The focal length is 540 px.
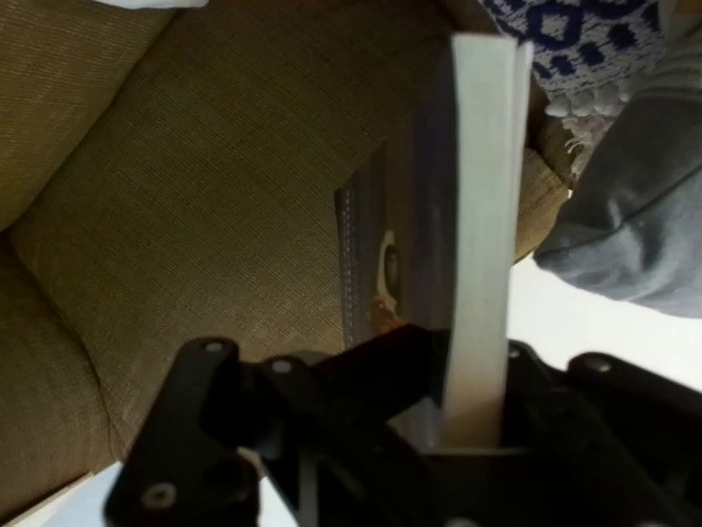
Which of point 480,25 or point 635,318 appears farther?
point 635,318

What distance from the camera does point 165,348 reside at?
579 millimetres

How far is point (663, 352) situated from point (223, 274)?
0.630m

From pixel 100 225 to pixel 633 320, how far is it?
0.710 metres

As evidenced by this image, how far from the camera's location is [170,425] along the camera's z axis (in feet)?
0.338

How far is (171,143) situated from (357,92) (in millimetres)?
190

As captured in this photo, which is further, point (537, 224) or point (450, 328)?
point (537, 224)

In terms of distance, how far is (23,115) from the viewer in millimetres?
432

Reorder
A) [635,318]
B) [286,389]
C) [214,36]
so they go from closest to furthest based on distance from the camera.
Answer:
[286,389] < [214,36] < [635,318]

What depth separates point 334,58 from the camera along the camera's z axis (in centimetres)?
50.8

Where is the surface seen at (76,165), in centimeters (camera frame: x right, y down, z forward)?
(-28.2, -10.1, 53.8)

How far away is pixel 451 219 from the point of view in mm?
119

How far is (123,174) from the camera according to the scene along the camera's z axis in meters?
0.537

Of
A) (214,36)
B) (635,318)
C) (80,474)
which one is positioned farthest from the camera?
(635,318)

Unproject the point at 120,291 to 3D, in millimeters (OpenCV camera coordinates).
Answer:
(-250, 31, 569)

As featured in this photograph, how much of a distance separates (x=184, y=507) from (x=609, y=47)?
40.6cm

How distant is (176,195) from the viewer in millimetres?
539

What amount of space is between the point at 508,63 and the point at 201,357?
9.6cm

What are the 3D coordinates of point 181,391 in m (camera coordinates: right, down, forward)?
(-0.037, 0.028, 0.116)

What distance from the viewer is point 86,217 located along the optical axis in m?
0.553

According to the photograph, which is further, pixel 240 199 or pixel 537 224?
pixel 537 224

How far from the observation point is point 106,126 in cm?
52.4

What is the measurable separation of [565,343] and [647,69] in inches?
19.83
